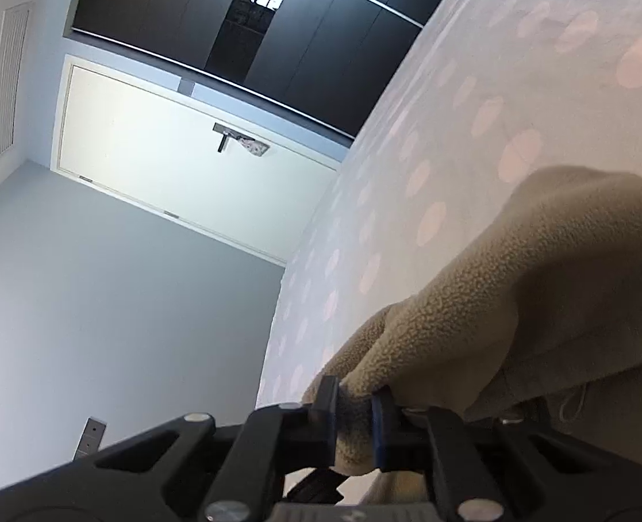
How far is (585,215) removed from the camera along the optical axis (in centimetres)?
10.5

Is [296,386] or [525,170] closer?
[525,170]

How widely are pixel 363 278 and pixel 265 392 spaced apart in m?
0.60

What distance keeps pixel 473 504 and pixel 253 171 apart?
8.558 ft

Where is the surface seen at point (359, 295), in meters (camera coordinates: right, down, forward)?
(0.067, 0.060, 0.759)

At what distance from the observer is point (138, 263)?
245.4cm

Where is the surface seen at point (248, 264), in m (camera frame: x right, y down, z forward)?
(-0.480, 0.022, 2.852)

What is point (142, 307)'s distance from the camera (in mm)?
2255

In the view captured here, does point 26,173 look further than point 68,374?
Yes

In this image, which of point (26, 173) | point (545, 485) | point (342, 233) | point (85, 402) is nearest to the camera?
point (545, 485)

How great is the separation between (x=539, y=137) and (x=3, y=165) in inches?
119.99

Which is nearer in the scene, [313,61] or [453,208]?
[453,208]

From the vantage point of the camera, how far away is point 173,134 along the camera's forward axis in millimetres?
2439

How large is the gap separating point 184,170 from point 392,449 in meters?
2.72

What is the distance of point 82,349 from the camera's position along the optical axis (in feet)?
6.29

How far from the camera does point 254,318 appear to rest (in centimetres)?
257.3

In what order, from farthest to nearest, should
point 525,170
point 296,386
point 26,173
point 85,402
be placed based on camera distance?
point 26,173 > point 85,402 > point 296,386 > point 525,170

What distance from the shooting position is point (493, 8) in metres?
0.68

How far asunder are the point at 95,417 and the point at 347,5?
2337 millimetres

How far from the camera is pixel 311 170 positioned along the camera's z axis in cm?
251.7

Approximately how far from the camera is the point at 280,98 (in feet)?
7.59

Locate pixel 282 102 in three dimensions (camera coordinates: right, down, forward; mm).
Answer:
(-227, -896, 2336)

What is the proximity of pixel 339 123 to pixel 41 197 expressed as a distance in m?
1.99
